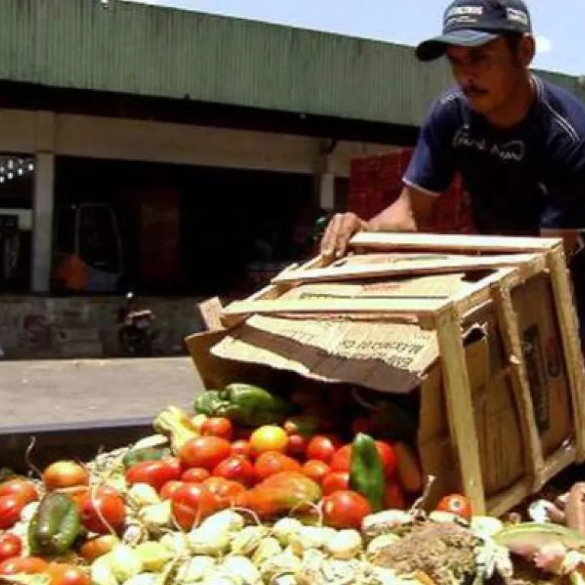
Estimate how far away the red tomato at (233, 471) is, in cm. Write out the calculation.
Edge pixels: (213, 470), (253, 470)
Actual span ~ 11.4 cm
Span in the image = 253 - 213 = 40 px
Focal length ~ 1020 px
Distance from the camera = focal length * actual span / span in the image = 1020 * 11.4 / 40 = 290.7 cm
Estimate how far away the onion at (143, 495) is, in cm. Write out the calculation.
Edge pixels: (126, 496), (159, 496)
Actual span ~ 8.9 cm
Span in the image = 159 - 126 = 33 px
Distance from the camera = focal length * actual span / span in the image = 1020 * 8.9 / 33 = 275.1 cm
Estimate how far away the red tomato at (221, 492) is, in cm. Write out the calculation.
Edge pixels: (205, 487), (246, 488)
Actual span ~ 10.6 cm
Span in the image = sqrt((246 - 205)**2 + (488 - 487)**2) = 41 px
Distance from the camera = focal length * actual span / span in the image = 1020 * 10.6 / 41 = 263.7 cm
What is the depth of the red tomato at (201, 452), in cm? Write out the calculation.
Edge pixels: (179, 450), (229, 453)
Actual span ~ 14.5 cm
Span in the image = sqrt((229 - 179)**2 + (453 - 450)**2) = 50 px
Distance from the camera = focal length * actual span / span in the image = 1020 * 14.5 / 50 = 295.8 cm
